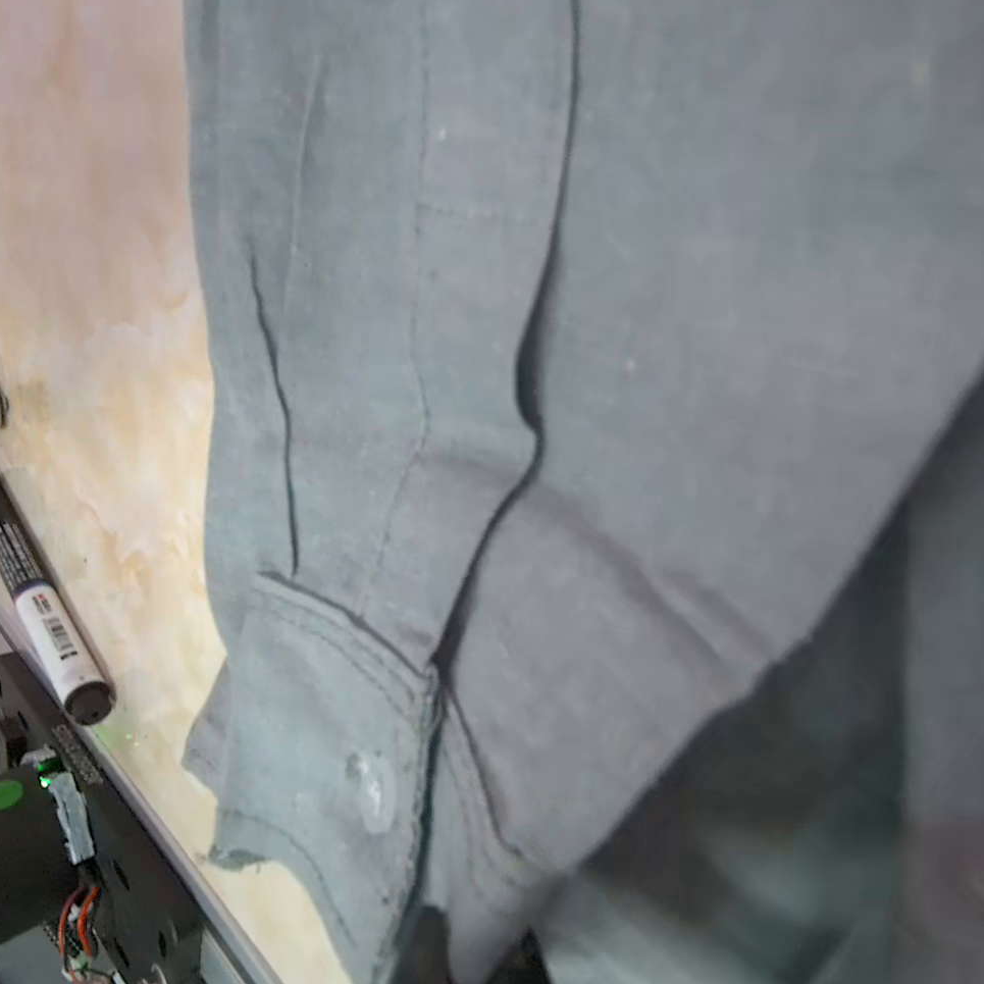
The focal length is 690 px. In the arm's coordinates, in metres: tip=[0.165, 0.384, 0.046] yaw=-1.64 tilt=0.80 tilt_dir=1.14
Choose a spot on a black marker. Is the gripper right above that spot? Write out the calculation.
Black marker: pixel (32, 600)
Going straight down, the gripper lands at: (476, 930)
Error right in the image ≈ -0.264 m
Error up in the image ≈ -0.007 m, after correcting for the viewing angle (in raw pixels, the point is above the landing spot)
Image right, in the arm's axes = (cos(yaw), sin(yaw)) = (cos(-1.64), sin(-1.64)) = (-0.069, -0.998)
Image up, in the arm's axes = (-sin(yaw), cos(yaw)) = (0.998, -0.069)
Move = error right × image right + error up × image up = -0.264 × (-0.069, -0.998) + (-0.007) × (0.998, -0.069) = (0.011, 0.264) m
New position = tip + move = (0.165, 0.384) + (0.011, 0.264) = (0.176, 0.648) m
Distance to move = √(0.011² + 0.264²) = 0.264 m
Lined up (within 0.02 m)? 0.264 ≥ 0.02, so no
